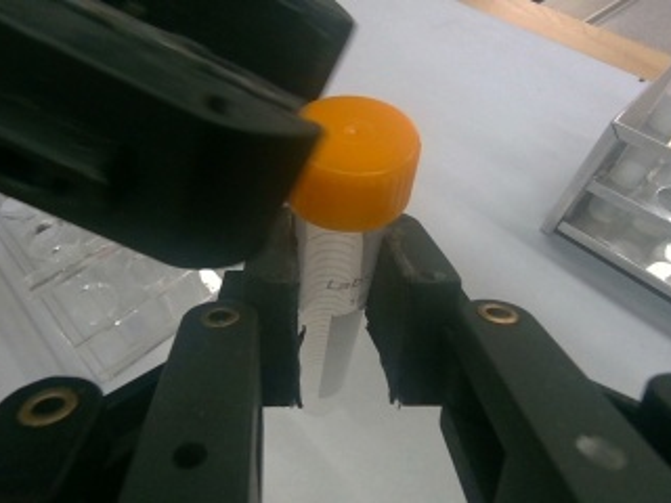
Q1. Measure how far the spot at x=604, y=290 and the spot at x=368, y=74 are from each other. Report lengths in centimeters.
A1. Just about 21.2 cm.

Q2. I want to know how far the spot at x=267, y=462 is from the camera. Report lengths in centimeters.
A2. About 17.4 cm.

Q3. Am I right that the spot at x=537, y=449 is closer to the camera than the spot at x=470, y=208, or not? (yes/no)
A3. Yes

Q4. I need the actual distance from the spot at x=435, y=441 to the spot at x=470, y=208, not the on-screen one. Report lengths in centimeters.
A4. About 13.2 cm, straight-line.

